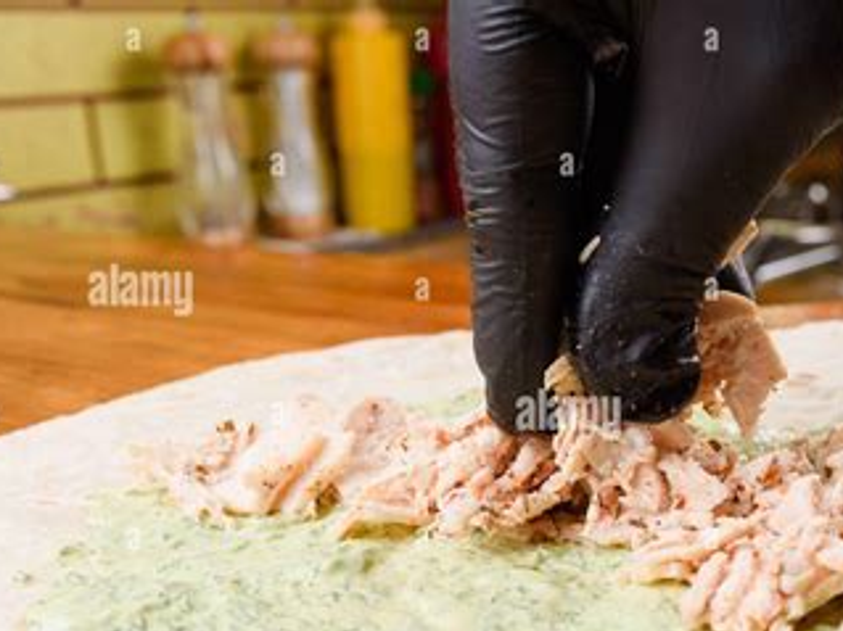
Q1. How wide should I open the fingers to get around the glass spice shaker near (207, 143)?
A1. The glass spice shaker near (207, 143): about 5 cm.

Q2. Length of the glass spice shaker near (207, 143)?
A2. 20 cm or so.

